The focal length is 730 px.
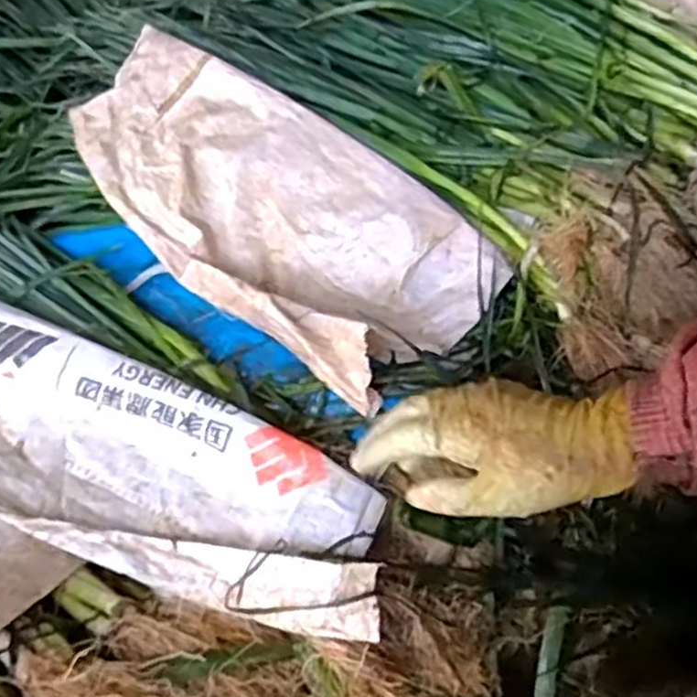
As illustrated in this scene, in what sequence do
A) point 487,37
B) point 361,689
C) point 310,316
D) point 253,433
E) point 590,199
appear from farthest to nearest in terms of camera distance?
point 487,37 → point 590,199 → point 310,316 → point 253,433 → point 361,689

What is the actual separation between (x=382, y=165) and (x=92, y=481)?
37.5cm

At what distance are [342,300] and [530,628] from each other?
0.329 meters

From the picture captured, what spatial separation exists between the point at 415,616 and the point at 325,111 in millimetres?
472

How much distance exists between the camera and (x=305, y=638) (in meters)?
0.491

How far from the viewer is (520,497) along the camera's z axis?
0.398 meters

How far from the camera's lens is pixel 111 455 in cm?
58.1

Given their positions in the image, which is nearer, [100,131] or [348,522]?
[348,522]

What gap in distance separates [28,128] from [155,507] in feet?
1.932

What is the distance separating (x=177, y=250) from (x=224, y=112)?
0.158 m

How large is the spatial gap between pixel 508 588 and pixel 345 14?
0.593m

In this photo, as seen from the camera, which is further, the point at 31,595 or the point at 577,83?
the point at 577,83

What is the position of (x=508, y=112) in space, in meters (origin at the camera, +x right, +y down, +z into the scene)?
(0.158, -0.233, 0.736)

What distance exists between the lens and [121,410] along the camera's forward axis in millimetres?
583

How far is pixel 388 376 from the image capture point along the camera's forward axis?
1.943 feet

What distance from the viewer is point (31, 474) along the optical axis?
579 millimetres

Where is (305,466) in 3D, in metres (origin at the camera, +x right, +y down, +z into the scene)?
(-0.032, 0.086, 0.529)

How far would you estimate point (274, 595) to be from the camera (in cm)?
48.3

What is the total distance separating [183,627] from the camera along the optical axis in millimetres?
481

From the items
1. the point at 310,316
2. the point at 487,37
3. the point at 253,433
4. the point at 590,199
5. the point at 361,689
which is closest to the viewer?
the point at 361,689

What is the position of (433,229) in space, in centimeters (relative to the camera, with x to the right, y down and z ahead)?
(7.4, -10.4, 64.9)

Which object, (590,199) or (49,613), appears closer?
(49,613)

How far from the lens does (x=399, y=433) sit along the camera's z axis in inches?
17.04
